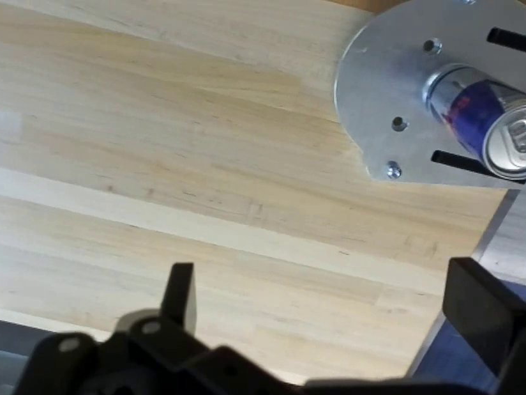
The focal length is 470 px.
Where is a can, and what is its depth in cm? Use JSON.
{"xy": [507, 126], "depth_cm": 31.5}
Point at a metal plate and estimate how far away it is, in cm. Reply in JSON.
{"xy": [388, 68], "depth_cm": 42.0}
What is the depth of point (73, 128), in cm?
48.8
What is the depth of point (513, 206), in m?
0.51
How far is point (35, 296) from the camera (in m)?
0.60
